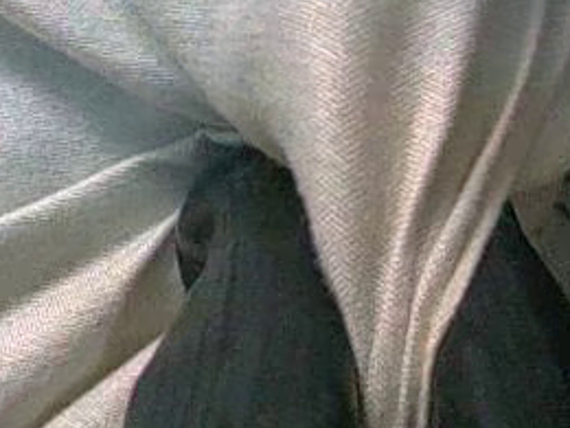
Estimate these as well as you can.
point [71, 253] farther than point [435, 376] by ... 1.2 in
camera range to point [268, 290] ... 2.6 in
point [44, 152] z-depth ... 3.7 in
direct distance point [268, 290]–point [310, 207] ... 0.3 in
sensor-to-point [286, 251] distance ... 2.6 in
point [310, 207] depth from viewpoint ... 2.7 in
